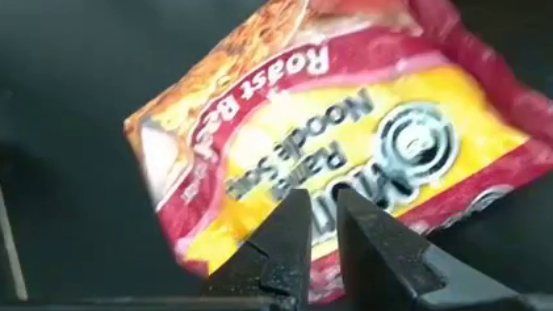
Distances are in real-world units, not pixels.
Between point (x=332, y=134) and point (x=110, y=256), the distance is 14.6 cm.
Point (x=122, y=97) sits 23.2 cm from the camera.
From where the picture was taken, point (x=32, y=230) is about 24.3 cm away.
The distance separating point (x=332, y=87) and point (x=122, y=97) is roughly 14.7 cm.
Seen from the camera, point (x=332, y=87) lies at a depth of 12.4 cm.
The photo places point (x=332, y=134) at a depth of 12.1 cm.
